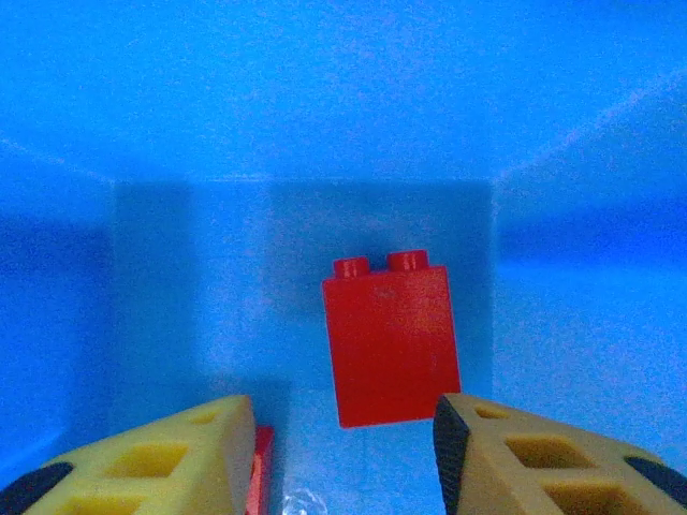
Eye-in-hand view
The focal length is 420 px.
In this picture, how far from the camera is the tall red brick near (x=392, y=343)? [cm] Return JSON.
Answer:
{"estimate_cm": 10.7}
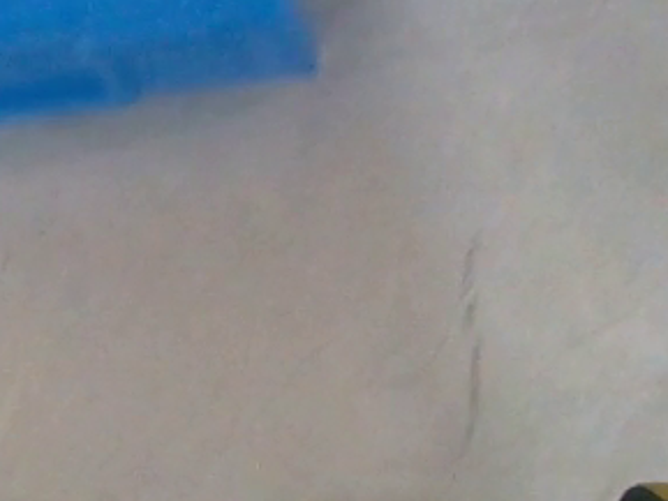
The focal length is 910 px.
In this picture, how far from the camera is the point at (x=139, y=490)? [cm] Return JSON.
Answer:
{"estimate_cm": 20.2}
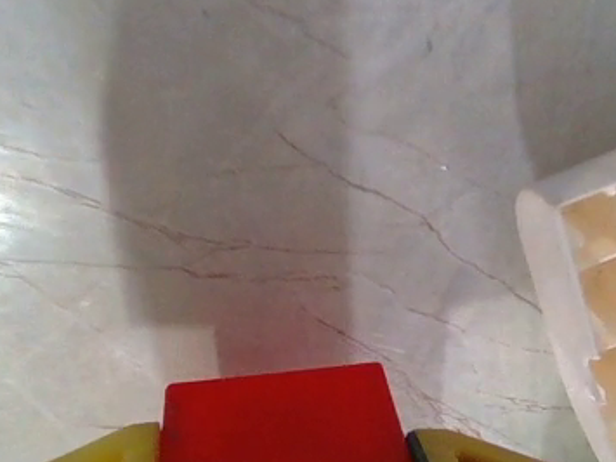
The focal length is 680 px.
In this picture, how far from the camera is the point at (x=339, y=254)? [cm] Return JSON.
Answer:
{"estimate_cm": 10.9}
